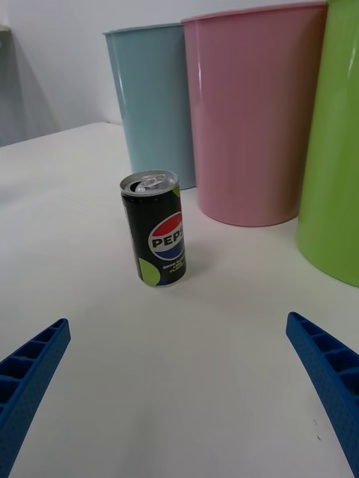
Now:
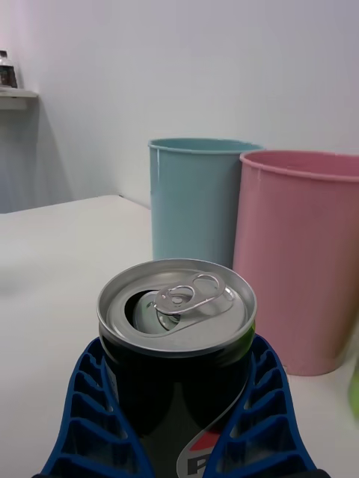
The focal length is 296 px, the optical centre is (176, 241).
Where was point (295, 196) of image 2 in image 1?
[225, 40]
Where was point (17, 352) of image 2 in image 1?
[13, 234]
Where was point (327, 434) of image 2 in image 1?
[271, 258]
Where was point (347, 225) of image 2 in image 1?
[274, 61]
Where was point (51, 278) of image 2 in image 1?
[40, 187]
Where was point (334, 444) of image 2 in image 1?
[275, 263]
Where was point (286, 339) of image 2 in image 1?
[239, 192]
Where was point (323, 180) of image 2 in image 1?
[245, 15]
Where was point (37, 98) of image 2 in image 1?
[9, 32]
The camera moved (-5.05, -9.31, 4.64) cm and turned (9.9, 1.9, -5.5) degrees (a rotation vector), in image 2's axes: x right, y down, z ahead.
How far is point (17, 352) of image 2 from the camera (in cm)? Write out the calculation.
Same point in image 1: (13, 234)
Lens distortion: small
Corrected for the turn = (13, 234) rotated by (-9.9, -1.9, 5.5) degrees = (-2, 269)
Disparity in y = 269 − 352 = -83 px
Pixels from centre = 269 − 241 = 28 px
Depth = (focal length × move down − pixels from centre × move ahead) / disparity = (296 × (-9.31) − 28 × 4.64) / (-83) = (-2755.76 − 129.92) / (-83) = -2885.68 / (-83) = 34.8 cm
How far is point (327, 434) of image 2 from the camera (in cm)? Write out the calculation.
Same point in image 1: (271, 258)
Lens distortion: too large to triangulate
Estimated depth ≈ 26.2 cm
